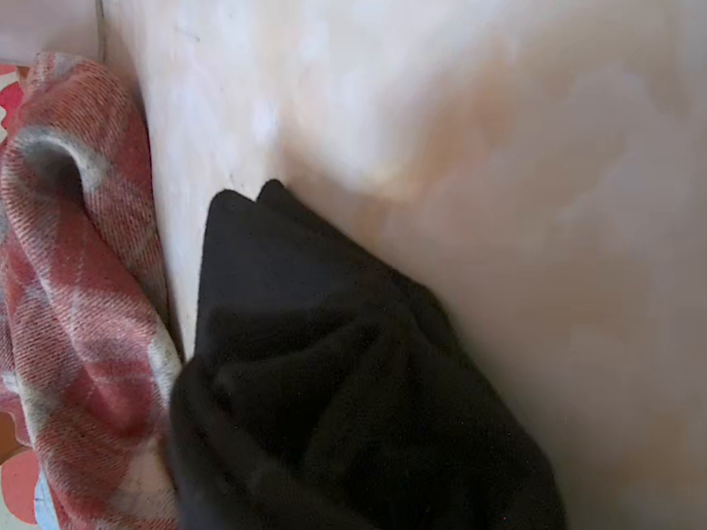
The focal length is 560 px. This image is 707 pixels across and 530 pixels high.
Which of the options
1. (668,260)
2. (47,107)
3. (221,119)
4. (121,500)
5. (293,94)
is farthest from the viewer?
(121,500)

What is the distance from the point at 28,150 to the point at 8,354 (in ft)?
0.774

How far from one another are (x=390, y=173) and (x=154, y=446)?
24.7cm

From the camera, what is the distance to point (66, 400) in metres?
0.302

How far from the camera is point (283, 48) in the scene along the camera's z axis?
13.6 cm

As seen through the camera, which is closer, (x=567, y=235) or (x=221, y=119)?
(x=567, y=235)

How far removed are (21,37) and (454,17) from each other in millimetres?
295

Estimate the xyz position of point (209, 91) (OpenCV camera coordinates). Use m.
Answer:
(-0.047, -0.053, 0.185)

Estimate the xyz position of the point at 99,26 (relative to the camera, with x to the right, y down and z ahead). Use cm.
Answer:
(-14.1, -12.3, 31.1)

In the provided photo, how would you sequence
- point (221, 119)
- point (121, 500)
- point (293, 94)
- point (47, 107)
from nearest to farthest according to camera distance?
point (293, 94), point (221, 119), point (47, 107), point (121, 500)

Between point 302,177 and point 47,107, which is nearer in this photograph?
point 302,177

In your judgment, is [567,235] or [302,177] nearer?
[567,235]

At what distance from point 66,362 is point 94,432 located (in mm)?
38

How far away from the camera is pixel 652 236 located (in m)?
0.067

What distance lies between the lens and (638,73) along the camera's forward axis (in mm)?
65

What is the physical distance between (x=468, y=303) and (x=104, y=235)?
0.721ft

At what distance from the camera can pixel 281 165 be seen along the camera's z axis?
0.146 metres

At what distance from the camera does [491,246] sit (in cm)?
8.9

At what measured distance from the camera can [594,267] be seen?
2.91 inches

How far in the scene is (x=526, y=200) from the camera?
0.081 m

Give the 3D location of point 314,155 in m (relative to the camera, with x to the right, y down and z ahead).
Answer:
(-0.009, -0.024, 0.131)

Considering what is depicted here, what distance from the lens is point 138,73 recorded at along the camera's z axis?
0.861ft

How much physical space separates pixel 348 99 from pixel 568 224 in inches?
2.25
